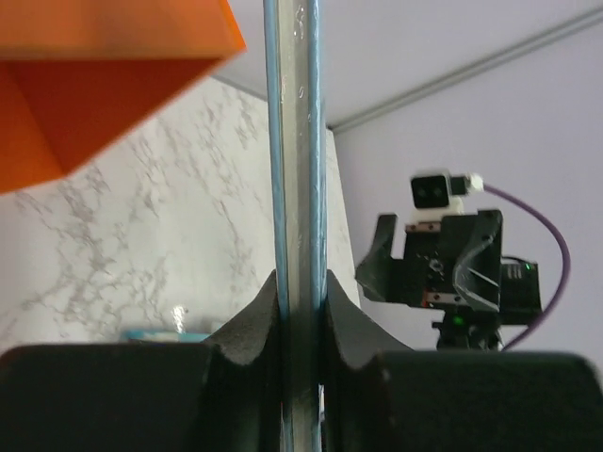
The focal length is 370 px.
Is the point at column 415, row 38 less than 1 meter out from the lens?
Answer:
Yes.
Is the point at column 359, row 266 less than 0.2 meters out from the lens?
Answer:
No.
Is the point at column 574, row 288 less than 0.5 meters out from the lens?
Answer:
No.
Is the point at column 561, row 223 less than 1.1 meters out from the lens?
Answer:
Yes.
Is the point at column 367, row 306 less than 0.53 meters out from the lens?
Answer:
No.
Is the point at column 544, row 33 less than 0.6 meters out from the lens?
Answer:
No.
